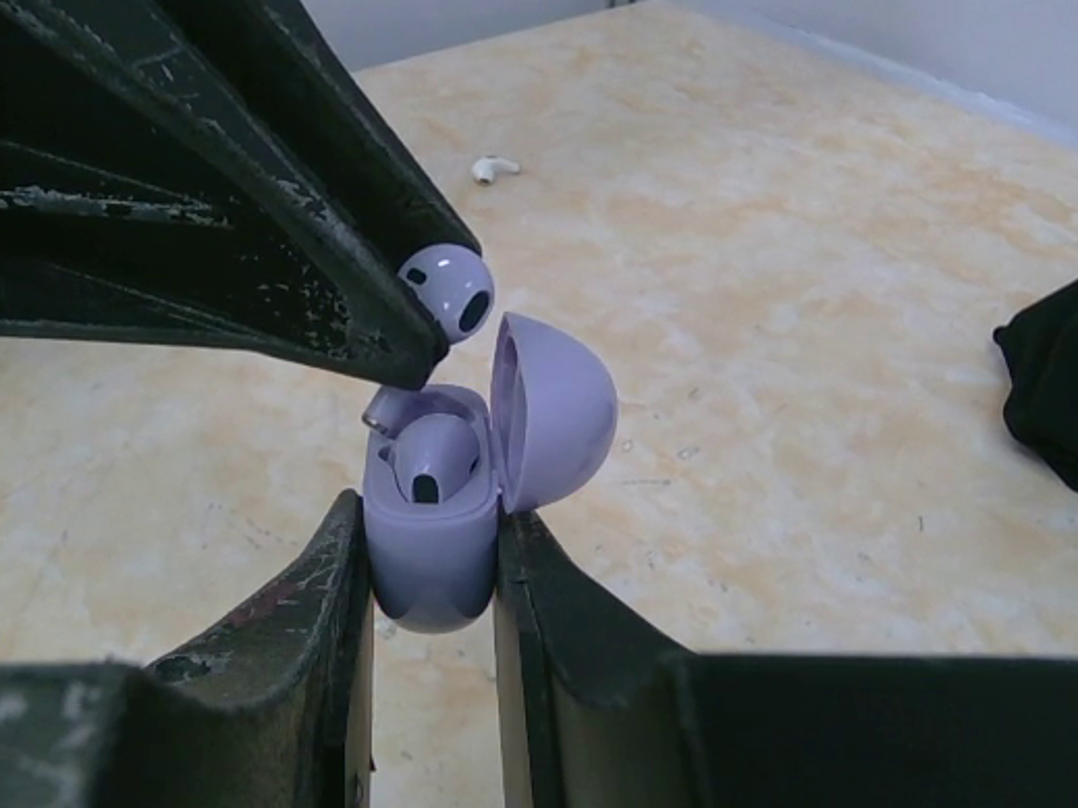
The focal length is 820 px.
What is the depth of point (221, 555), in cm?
31.6
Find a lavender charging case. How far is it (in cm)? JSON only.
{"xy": [547, 424], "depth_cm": 11.2}
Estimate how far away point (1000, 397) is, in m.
0.356
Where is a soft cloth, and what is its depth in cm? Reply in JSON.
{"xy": [1068, 347], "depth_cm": 31.2}
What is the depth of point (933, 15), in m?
0.597
